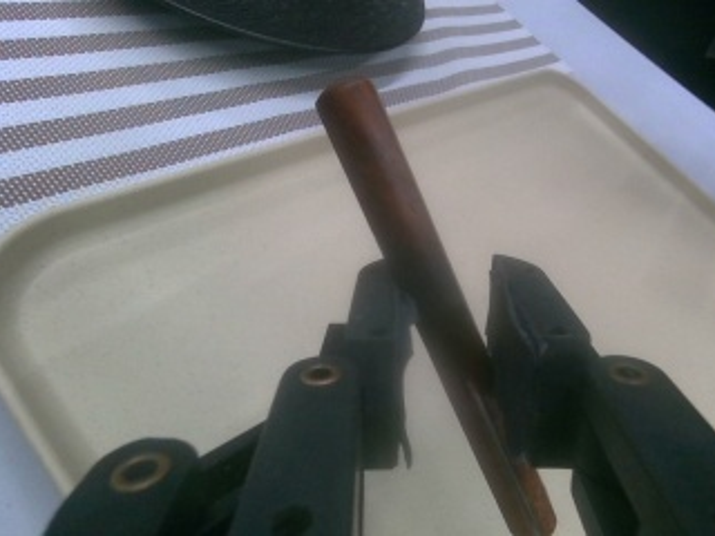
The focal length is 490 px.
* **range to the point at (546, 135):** 0.30 meters
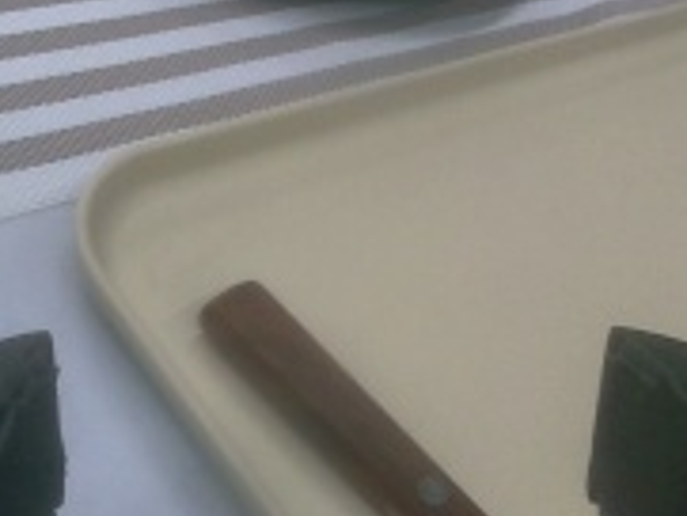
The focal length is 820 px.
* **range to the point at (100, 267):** 0.17 meters
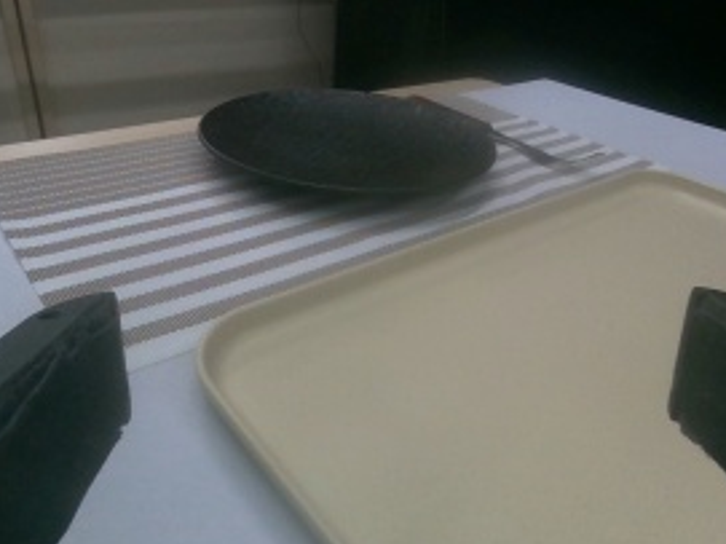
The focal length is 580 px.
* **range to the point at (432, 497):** 0.18 meters
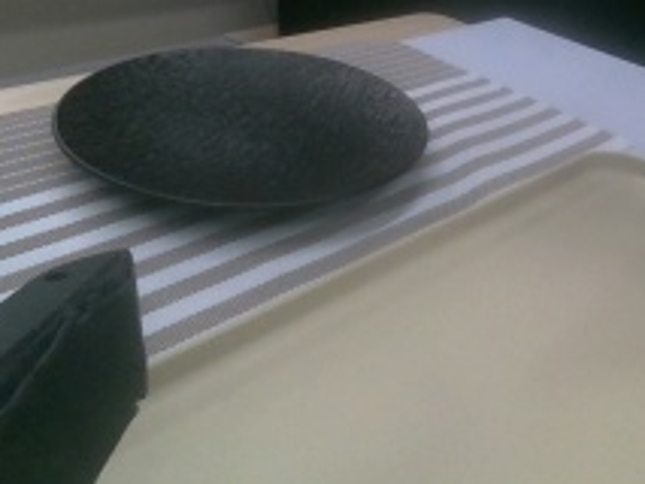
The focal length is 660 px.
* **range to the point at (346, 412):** 0.23 meters
